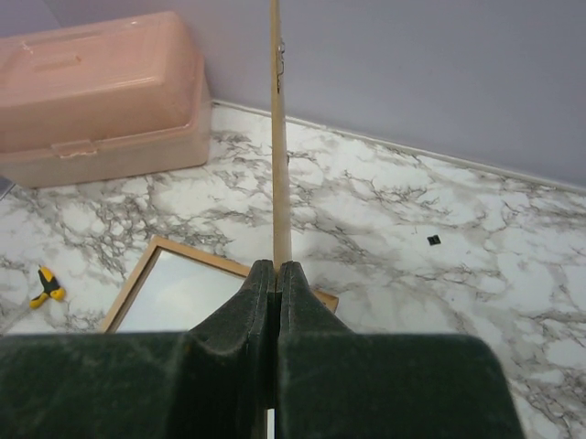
I want to know how far the point at (539, 212) is from the point at (75, 148). Use cm.
~79 centimetres
I want to know how far the point at (256, 294) is from the point at (356, 123). Use cm.
~64 centimetres
I want to know how far the point at (504, 98) is from the point at (109, 118). Use cm.
~62 centimetres
Find the distance between the point at (356, 123) and the camera. Use cm.
~70 centimetres
Please tell me the depth of the point at (256, 294) as seen from the camera. Use cm.
~10 centimetres
More than 26 centimetres between the camera and the point at (109, 118)? Reply YES or NO.
YES
The point at (504, 98) nearer to the lens than the point at (75, 148)? Reply YES or NO.
YES
Give me the range from the camera to the point at (336, 240). Use cm.
~60 centimetres
